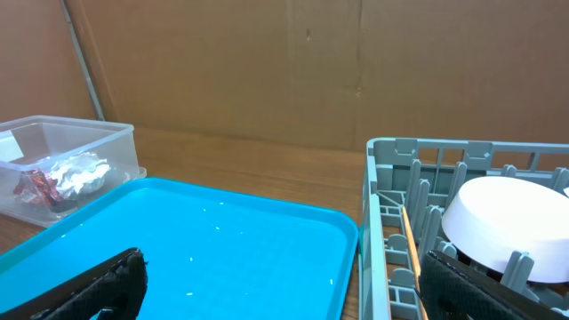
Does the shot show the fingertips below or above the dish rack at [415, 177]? The fingertips appear below the dish rack at [415, 177] in the shot.
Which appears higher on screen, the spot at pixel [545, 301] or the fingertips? The fingertips are higher in the frame.
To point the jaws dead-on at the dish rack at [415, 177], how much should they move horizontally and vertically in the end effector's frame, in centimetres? The gripper should go 18.1 centimeters right and 11.5 centimeters down.
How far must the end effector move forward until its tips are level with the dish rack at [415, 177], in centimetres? The dish rack at [415, 177]: 27.8 centimeters.
